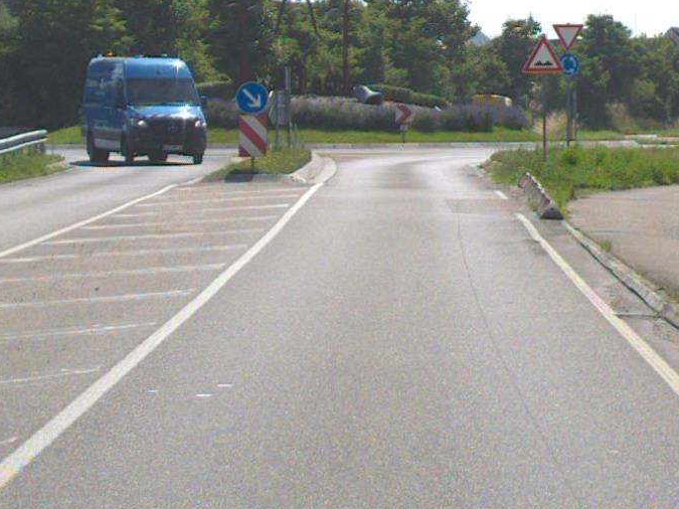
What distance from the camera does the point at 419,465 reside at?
49.2 ft

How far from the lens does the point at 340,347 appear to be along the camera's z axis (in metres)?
22.3

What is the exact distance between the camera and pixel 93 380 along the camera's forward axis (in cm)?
1947

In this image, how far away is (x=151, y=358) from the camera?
21.1 metres

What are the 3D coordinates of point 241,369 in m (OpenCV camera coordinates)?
(-0.57, 0.67, 20.26)

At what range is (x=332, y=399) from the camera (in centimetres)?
1820

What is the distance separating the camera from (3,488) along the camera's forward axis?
549 inches

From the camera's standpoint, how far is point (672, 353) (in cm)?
2179

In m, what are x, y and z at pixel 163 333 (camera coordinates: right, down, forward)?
(-1.19, 0.53, 23.35)

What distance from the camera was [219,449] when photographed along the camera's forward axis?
15.6 metres

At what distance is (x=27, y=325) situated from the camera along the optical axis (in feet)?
79.1
